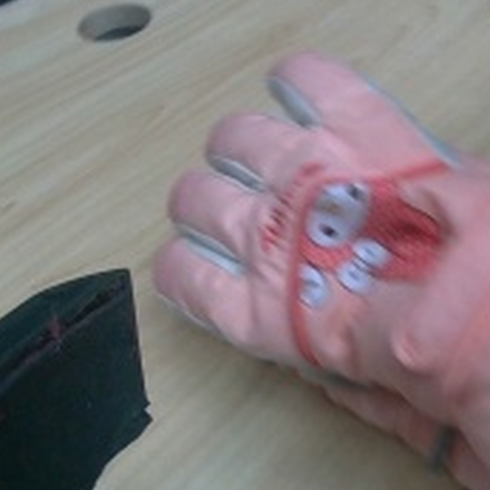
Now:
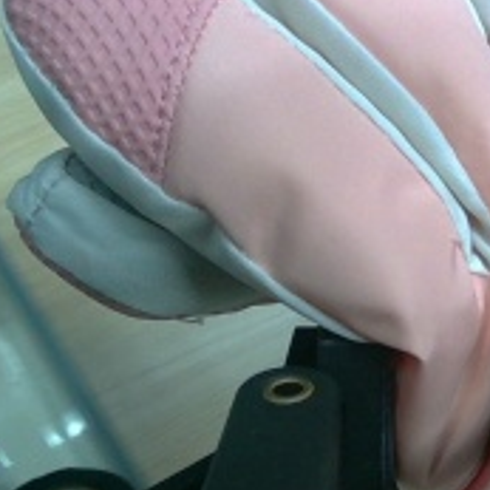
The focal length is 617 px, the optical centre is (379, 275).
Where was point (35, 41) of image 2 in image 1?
moved
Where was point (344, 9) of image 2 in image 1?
out of view
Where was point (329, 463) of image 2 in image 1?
on the gripper
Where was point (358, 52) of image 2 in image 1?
out of view
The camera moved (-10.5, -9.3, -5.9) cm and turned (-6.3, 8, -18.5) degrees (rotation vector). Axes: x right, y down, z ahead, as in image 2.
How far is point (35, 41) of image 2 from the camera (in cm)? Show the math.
Match in image 1: it moved, so can't triangulate
Depth by eye ≈ 6.5 cm
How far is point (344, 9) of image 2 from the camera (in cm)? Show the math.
Match in image 1: out of view, so can't triangulate
Depth by eye ≈ 6.9 cm
